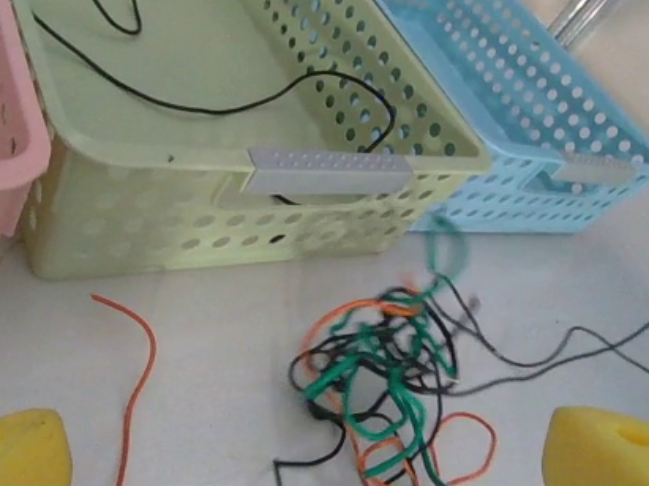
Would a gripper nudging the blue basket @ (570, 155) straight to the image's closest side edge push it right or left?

Right.

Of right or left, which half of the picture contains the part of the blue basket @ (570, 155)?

Right.

